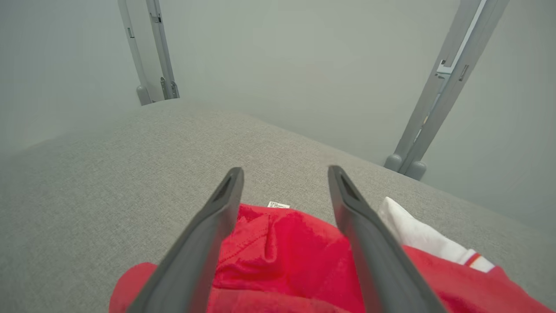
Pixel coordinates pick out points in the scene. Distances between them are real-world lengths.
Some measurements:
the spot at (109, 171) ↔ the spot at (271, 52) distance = 555 millimeters
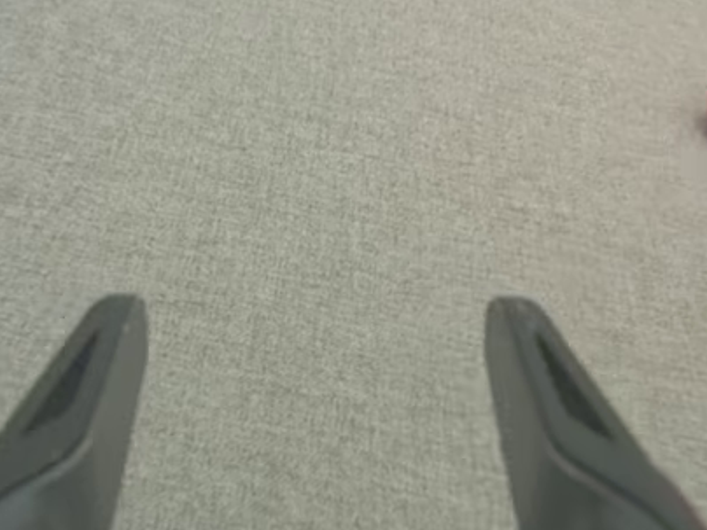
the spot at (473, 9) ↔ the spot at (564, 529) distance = 260 millimeters
